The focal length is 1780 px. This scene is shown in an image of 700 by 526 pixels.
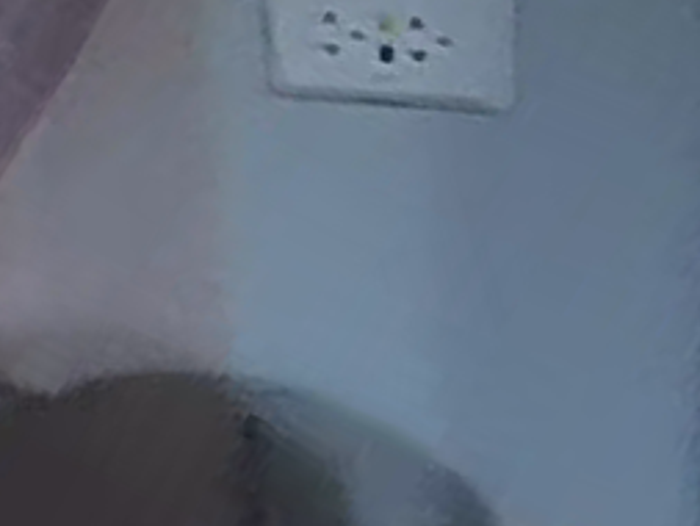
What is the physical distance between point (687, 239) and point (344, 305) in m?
0.17

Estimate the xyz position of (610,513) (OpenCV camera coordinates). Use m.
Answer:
(0.135, 0.130, 0.951)

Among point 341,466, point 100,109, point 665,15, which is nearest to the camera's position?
point 665,15

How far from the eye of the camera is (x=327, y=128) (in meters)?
0.85

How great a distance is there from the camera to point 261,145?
861mm

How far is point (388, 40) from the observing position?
0.81m

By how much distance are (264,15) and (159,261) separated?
157 mm

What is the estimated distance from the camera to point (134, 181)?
2.886ft

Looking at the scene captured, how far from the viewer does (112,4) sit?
821mm

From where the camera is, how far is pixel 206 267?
905 millimetres

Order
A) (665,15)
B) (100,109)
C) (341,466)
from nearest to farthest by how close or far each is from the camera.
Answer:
(665,15) → (100,109) → (341,466)

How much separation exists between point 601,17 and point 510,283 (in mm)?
169

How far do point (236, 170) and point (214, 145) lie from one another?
0.67 inches

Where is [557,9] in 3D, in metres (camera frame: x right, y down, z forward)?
(0.089, -0.109, 0.770)

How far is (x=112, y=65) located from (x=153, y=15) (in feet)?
0.12

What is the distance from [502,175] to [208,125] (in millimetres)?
142

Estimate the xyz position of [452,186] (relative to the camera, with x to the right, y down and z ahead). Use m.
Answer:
(0.049, -0.037, 0.858)

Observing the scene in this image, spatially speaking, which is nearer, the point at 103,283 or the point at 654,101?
the point at 654,101

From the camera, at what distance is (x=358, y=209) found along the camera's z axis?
0.88 meters

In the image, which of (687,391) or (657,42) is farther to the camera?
(687,391)

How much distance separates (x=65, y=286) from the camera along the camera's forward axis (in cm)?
90.7

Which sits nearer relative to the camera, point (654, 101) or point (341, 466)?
point (654, 101)

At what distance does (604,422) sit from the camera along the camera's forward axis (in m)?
0.93
